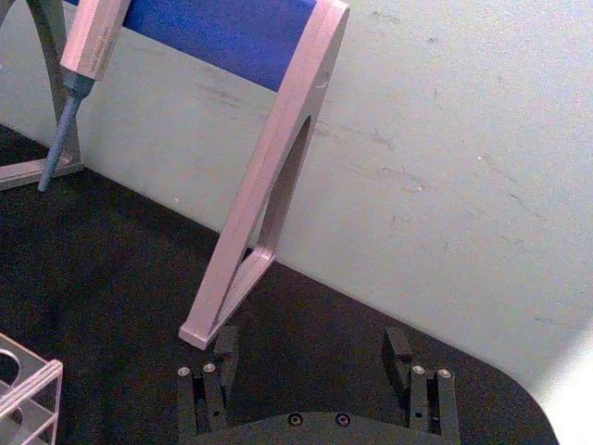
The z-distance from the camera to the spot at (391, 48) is 344 millimetres.
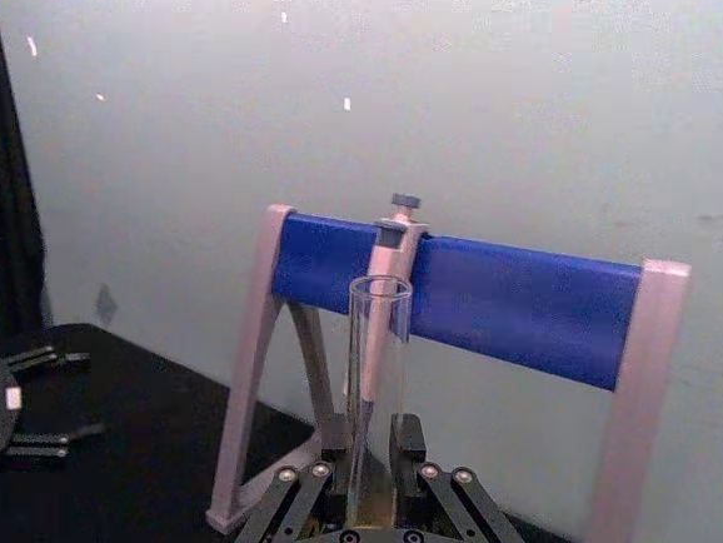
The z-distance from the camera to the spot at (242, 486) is 452 millimetres.
